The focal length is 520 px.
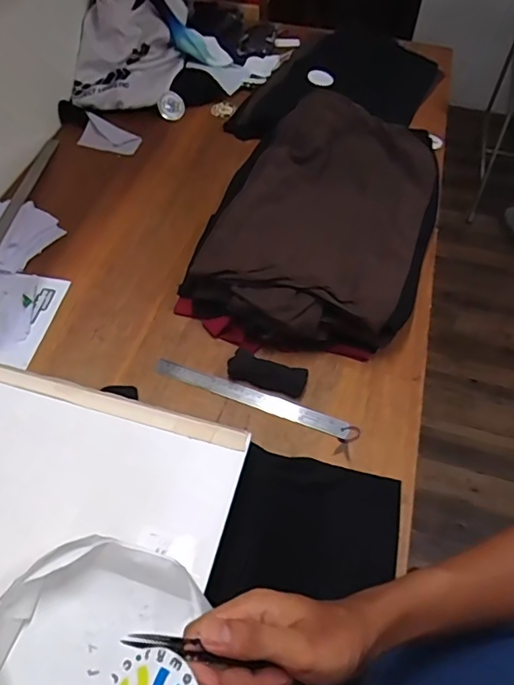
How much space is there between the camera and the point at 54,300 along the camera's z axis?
3.038 feet

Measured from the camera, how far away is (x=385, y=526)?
67.9cm

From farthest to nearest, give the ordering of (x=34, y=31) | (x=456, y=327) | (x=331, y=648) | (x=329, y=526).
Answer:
(x=456, y=327), (x=34, y=31), (x=329, y=526), (x=331, y=648)

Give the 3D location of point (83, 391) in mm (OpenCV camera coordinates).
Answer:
(-211, 60, 630)

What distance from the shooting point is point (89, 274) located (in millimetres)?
958

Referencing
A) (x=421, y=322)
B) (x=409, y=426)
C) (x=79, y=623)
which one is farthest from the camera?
(x=421, y=322)

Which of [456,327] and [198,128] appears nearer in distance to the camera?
[198,128]

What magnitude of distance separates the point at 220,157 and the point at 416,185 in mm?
432

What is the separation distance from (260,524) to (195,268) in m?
0.401

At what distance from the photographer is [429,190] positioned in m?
1.050

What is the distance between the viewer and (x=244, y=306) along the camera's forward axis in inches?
32.41

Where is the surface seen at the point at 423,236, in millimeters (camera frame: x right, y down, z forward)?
(334, -212, 1031)

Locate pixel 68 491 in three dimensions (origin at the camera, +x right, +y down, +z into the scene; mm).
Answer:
(-205, 162, 561)

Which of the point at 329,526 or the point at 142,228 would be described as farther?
the point at 142,228

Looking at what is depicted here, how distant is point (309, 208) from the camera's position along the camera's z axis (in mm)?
1019

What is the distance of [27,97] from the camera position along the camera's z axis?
115.4 cm

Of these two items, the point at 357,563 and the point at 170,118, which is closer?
the point at 357,563

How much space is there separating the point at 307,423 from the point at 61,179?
75.4 centimetres

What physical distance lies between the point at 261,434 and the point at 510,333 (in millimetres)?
1451

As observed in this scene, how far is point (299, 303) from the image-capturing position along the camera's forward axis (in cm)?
79.9

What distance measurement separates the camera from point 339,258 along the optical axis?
0.822 meters

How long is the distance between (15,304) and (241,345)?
404mm

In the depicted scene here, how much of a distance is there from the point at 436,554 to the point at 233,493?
3.550ft
